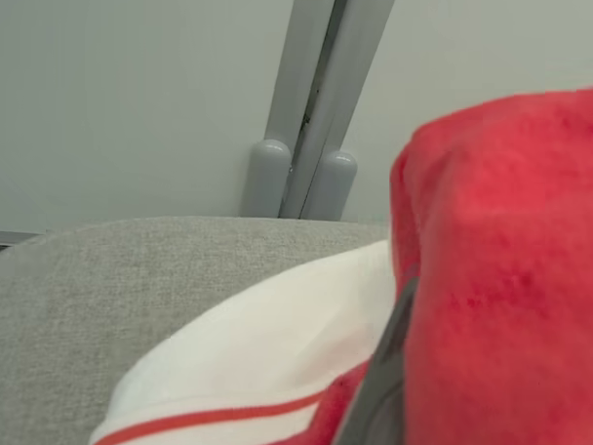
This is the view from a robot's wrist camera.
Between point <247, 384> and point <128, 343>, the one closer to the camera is point <247, 384>.
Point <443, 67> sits 46.6 centimeters from the camera.
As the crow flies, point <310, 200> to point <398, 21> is 21.2 centimeters.
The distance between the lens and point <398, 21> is 43.6 centimeters.
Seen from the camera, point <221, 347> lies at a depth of 12.8 centimeters.
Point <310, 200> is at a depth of 55.4 centimeters.
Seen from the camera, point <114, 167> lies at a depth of 51.8 centimeters.
